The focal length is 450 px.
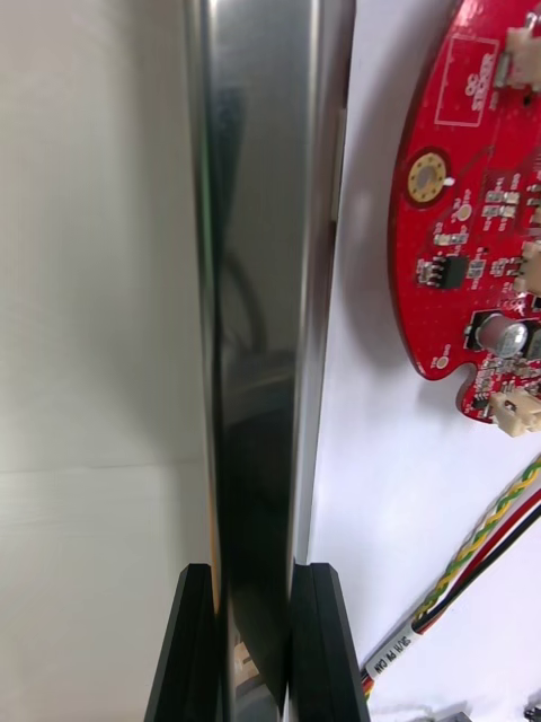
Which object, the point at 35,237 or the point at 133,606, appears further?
the point at 133,606

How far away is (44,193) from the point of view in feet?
0.28

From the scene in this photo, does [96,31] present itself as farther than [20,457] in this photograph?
No

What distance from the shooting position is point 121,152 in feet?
0.27

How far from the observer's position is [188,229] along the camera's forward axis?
91 mm

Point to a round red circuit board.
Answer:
[473,227]

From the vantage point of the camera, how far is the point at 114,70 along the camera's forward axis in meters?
0.08

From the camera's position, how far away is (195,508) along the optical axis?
12.5 cm

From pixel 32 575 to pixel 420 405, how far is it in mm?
123

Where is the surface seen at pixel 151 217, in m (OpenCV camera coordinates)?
(-0.022, -0.029, 0.089)

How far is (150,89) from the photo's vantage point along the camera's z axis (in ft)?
0.26

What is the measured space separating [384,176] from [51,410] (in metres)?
0.09

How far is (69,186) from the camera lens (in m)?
0.09

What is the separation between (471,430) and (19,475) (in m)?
0.13

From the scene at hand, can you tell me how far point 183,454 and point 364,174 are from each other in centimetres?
8.1

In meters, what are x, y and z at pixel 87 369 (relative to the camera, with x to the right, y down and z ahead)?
(-0.039, 0.002, 0.101)

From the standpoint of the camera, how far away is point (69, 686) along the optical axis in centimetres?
15.5
